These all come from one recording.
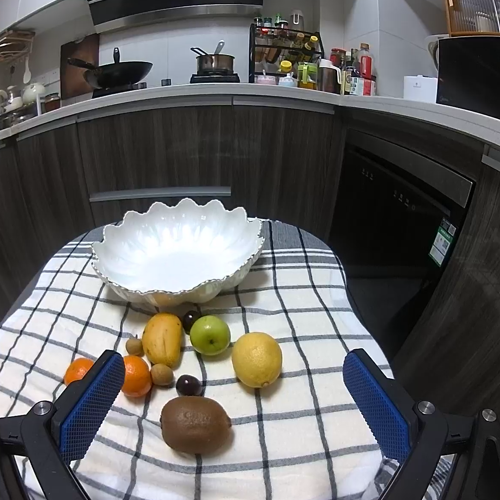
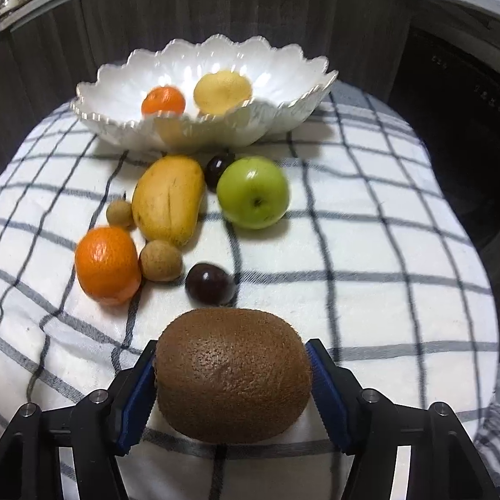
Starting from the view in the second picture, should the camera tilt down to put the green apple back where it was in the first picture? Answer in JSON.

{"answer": "no"}

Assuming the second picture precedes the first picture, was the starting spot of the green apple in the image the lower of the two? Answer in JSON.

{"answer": "no"}

